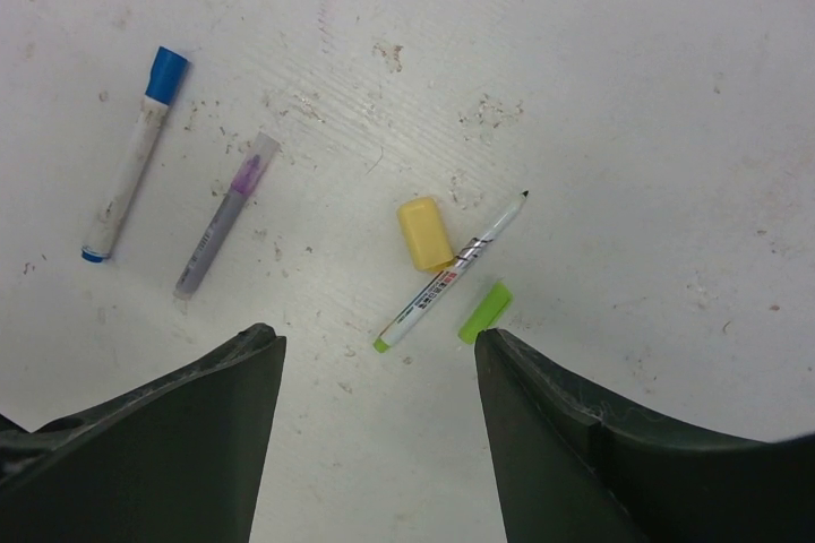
- If the green cap at pixel [498, 299] tows the purple pen at pixel [265, 146] behind it, which way is the pair heading in the image, left or right?
= right
- Turn this picture upside down. Is the purple pen at pixel [265, 146] then on the right or left of the yellow cap at pixel [419, 214]?
= right
- Which of the gripper's sides, right or left, faces the green cap at pixel [498, 299] from the wrist camera's view?
= right
